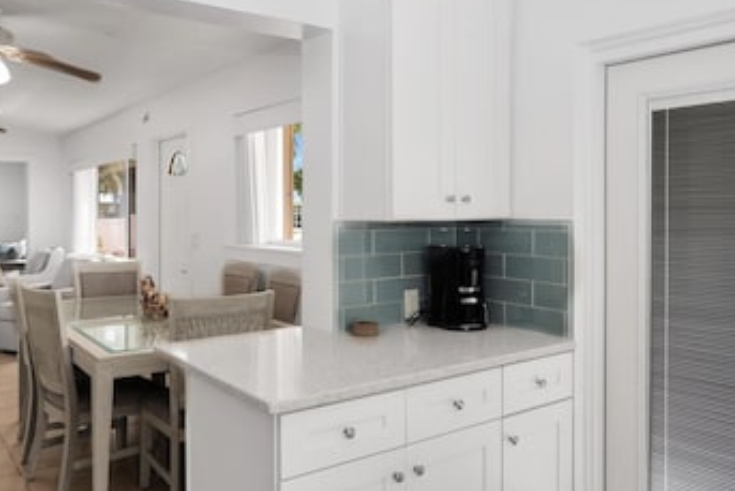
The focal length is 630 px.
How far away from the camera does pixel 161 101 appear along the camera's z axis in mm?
6048

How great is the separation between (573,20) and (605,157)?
20.4 inches

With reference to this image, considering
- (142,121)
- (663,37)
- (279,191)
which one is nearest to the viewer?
(663,37)

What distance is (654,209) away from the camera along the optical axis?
2181 millimetres

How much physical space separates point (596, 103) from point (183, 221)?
4.25 metres

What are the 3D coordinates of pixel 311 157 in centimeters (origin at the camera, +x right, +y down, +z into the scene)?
(-22, -36, 252)

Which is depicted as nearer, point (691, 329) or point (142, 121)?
point (691, 329)

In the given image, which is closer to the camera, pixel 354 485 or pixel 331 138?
pixel 354 485

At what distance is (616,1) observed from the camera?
84.4 inches

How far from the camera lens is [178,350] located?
2.07 m

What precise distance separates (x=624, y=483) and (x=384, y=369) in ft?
3.53

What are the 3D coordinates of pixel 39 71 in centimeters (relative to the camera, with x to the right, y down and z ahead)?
(-266, -142, 513)

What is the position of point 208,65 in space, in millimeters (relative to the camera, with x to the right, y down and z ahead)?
(-1208, -1379, 4783)

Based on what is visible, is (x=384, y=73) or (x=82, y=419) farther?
(x=82, y=419)

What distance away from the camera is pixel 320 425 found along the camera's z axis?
167 centimetres

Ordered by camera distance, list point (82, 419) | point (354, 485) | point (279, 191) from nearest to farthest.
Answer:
point (354, 485), point (82, 419), point (279, 191)

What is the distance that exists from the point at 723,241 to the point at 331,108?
4.74 ft

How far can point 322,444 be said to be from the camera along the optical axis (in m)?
1.68

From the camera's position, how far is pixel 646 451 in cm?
222

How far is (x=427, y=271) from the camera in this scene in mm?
2717

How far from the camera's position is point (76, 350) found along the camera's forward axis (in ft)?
9.79

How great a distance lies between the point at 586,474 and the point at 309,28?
1.95 m

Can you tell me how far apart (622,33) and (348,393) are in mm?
1517
